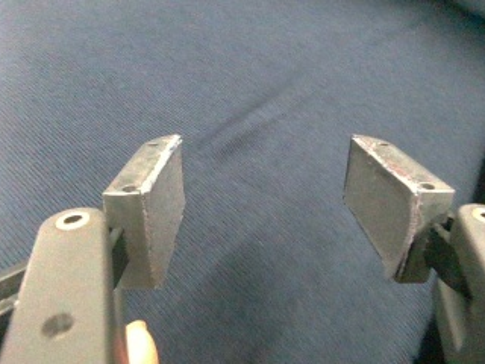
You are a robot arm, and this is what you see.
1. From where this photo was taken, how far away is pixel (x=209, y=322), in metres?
It's roughly 0.12 metres from the lens.
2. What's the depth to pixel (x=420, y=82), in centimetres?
It's 23 centimetres away.
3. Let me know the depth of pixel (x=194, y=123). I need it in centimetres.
17 centimetres.
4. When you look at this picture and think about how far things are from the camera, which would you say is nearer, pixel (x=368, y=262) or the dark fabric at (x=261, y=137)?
I'd say pixel (x=368, y=262).
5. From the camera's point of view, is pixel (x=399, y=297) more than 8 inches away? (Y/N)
N
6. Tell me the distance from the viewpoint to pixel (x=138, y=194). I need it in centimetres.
The camera is 8 centimetres from pixel (x=138, y=194).
